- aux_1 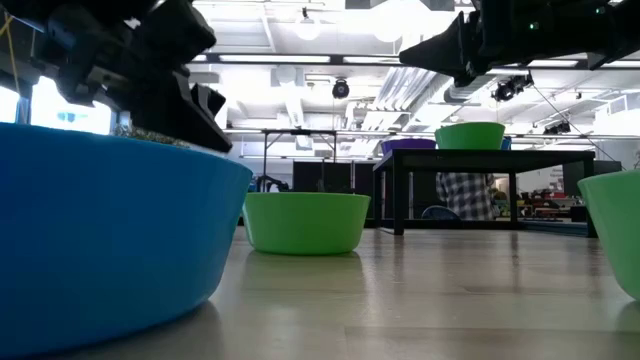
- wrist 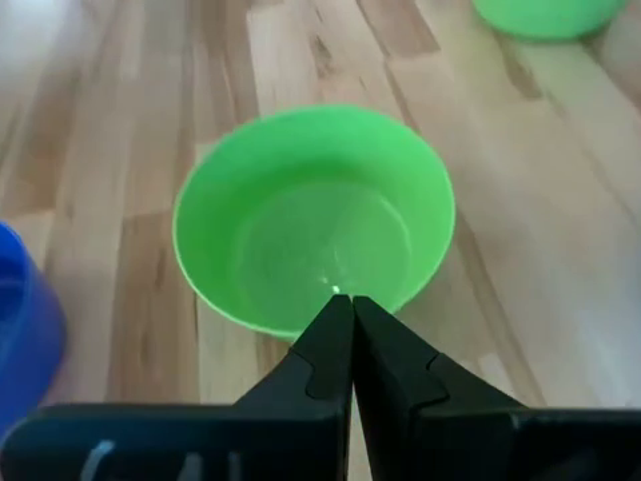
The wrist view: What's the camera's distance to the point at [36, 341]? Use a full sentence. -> Looking through the camera, the point at [36, 341] is about 7.0 in away.
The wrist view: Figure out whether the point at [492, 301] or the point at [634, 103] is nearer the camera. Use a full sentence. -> From the camera's viewpoint, the closer of the point at [634, 103] and the point at [492, 301] is the point at [492, 301].
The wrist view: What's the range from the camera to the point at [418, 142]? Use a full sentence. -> The camera's distance to the point at [418, 142] comes out to 7.2 in.
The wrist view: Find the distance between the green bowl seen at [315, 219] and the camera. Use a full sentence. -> Seen from the camera, the green bowl seen at [315, 219] lies at a depth of 8.8 in.
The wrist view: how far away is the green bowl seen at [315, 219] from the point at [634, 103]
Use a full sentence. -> Taking depth into account, the point at [634, 103] and the green bowl seen at [315, 219] are 7.8 in apart.
